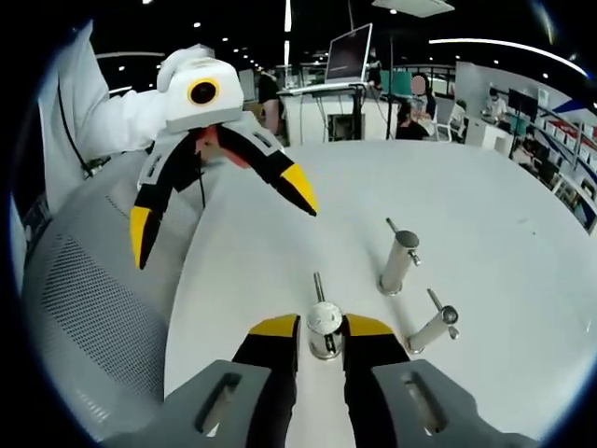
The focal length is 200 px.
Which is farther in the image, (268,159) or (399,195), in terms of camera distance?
(399,195)

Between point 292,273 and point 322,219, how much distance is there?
93 mm

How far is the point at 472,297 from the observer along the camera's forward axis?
0.147m

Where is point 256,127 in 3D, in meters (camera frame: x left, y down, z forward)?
(0.055, -0.104, 0.181)

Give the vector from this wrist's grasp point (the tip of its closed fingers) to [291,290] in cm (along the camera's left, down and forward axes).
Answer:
(2.2, -0.2, 5.8)

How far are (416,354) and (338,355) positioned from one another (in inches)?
2.61

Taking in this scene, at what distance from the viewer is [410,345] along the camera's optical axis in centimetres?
12.3

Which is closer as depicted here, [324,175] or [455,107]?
[324,175]

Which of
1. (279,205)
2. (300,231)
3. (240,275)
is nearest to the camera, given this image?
(240,275)

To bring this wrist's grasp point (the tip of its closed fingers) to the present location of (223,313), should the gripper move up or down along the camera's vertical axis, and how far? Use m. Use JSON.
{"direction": "down", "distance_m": 0.020}

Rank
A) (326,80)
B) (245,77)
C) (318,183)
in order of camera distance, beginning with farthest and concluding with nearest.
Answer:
(245,77), (326,80), (318,183)

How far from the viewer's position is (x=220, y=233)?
25.6cm

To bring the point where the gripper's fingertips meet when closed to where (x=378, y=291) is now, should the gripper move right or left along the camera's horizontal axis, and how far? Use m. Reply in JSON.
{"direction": "right", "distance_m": 0.061}

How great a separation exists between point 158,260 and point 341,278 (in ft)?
0.771

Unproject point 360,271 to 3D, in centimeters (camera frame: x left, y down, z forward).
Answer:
(-5.1, 4.4, 19.4)

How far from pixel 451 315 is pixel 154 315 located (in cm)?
28.6

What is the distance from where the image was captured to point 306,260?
21.1 centimetres

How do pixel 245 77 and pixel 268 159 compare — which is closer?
pixel 268 159

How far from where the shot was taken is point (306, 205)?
172 mm

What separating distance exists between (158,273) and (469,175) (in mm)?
647

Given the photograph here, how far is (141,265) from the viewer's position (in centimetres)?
10.8

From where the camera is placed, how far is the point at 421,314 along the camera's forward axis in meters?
0.149

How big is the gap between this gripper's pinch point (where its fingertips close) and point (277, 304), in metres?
0.058

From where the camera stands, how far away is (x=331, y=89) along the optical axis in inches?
19.92

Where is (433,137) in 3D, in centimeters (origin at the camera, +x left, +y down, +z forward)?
(-142.6, -104.9, 179.5)

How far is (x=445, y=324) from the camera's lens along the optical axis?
8.5 centimetres

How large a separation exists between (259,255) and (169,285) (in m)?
0.136
